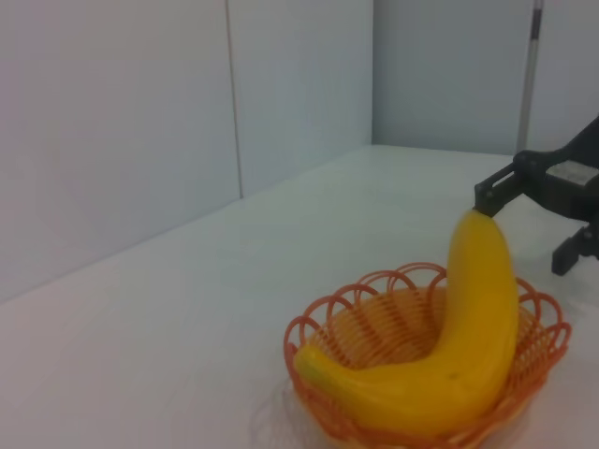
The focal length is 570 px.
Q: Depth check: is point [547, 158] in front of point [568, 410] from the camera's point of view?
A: no
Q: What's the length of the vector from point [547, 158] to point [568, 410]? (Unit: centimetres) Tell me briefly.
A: I get 19.2 cm.
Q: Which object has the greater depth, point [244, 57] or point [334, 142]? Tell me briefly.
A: That's point [334, 142].
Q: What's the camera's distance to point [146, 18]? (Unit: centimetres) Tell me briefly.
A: It's about 52.1 cm away.
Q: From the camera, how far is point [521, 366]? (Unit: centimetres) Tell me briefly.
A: The depth is 31.2 cm.
